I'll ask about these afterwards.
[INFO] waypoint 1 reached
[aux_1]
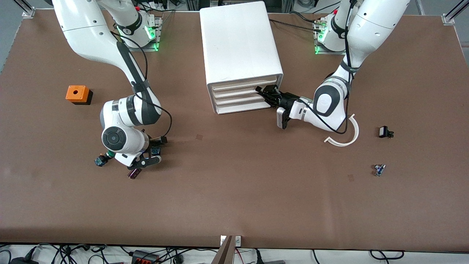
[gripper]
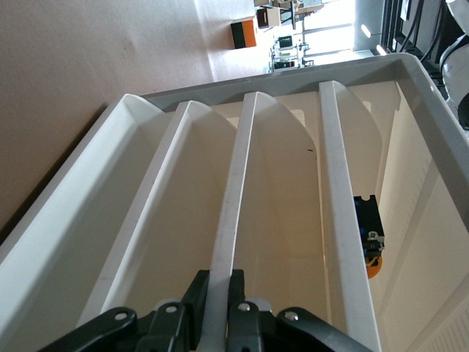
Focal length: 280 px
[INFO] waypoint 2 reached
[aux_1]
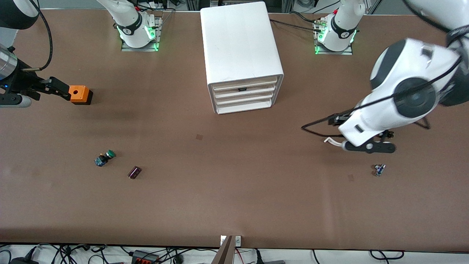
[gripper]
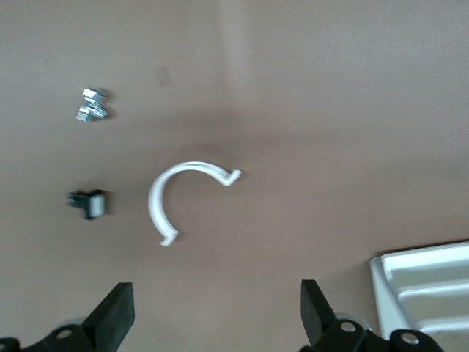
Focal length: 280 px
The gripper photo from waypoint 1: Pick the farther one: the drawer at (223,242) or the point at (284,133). the point at (284,133)
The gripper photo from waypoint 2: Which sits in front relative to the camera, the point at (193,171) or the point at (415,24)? the point at (415,24)
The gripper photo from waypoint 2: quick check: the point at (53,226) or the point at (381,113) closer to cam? the point at (381,113)
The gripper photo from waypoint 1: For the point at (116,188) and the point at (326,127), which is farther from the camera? the point at (116,188)
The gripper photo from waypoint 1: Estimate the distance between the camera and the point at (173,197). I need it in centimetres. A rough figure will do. 23 centimetres
